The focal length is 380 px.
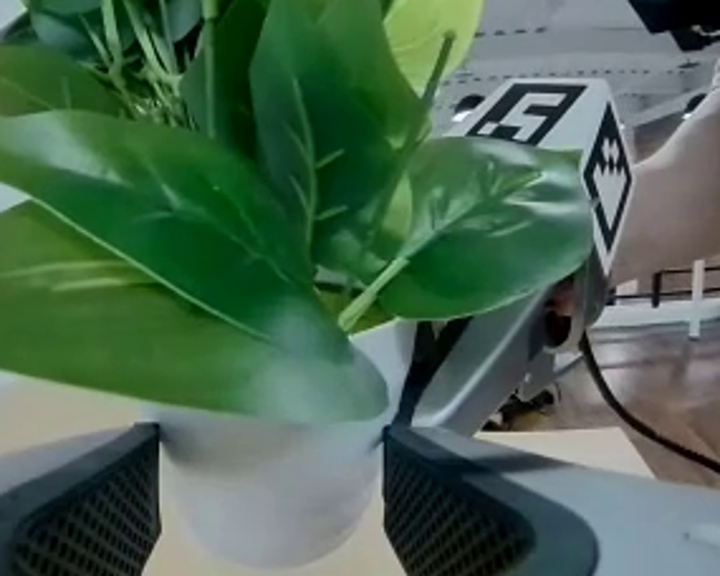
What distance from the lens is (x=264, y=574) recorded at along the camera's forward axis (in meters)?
0.260

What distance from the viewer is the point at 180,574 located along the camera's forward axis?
0.243 m

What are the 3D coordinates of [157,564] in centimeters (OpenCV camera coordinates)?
(-15.1, 23.3, 24.8)

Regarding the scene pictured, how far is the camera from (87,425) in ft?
1.435

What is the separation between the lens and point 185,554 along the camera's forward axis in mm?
265

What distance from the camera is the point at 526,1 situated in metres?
2.748

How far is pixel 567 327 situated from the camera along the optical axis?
0.170m

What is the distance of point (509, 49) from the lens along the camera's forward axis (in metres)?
3.764

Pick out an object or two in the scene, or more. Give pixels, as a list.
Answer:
- pot (269, 498)

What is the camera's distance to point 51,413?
45.6cm
